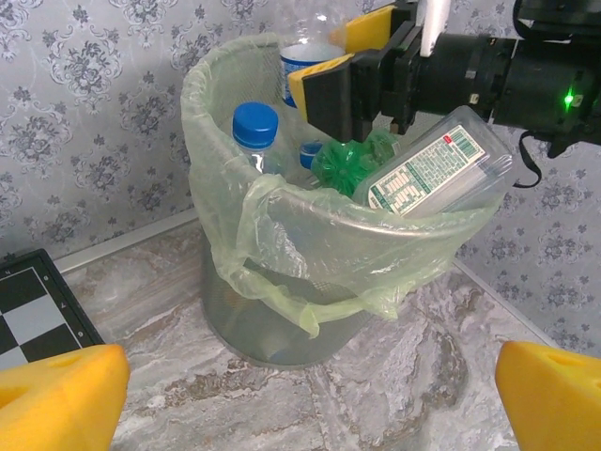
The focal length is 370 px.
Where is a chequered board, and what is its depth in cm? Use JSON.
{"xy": [44, 323], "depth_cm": 35.8}
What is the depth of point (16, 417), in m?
0.061
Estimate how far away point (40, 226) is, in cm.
42.1
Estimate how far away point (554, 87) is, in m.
0.222
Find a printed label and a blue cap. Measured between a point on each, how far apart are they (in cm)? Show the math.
Printed label: at (406, 187), depth ~ 24.2 cm
Blue cap: at (255, 117), depth ~ 26.0 cm
Offset in the image plane ~ 11.3 cm
Depth offset = 26.0 - 24.2 = 1.8 cm
Straight-line distance = sqrt(offset in the image plane**2 + depth offset**2) = sqrt(11.3**2 + 1.8**2) = 11.4 cm
